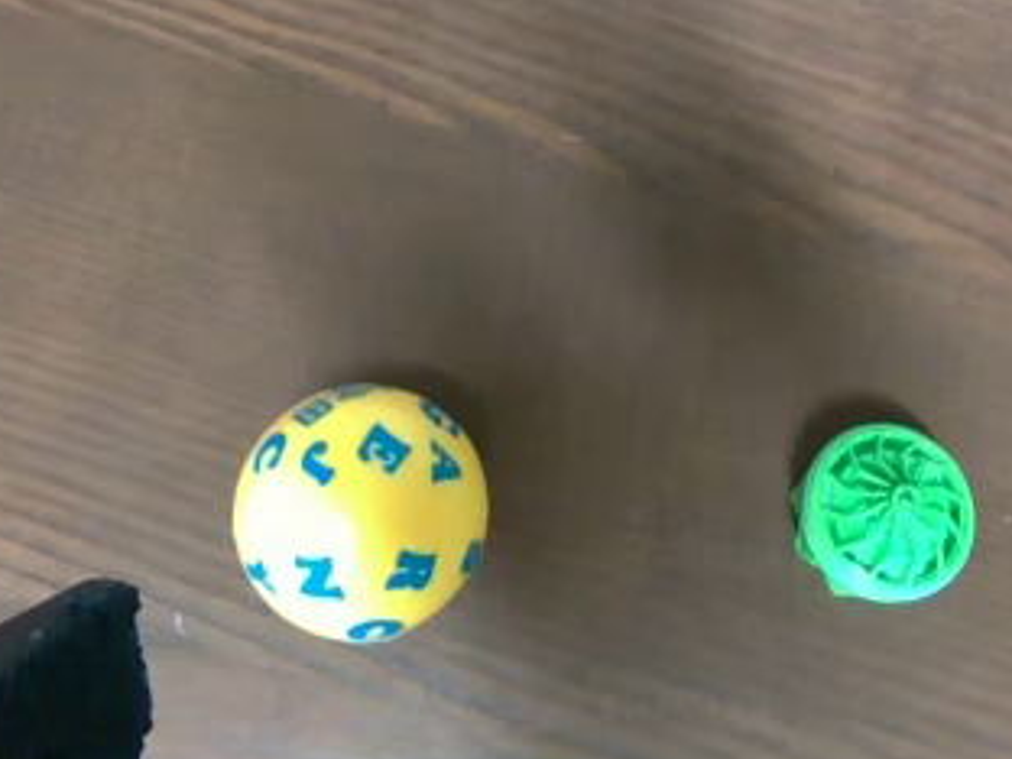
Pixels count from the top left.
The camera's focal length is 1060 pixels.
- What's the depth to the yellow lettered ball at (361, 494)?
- 25.4 cm
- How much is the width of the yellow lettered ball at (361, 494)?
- 6.2 cm
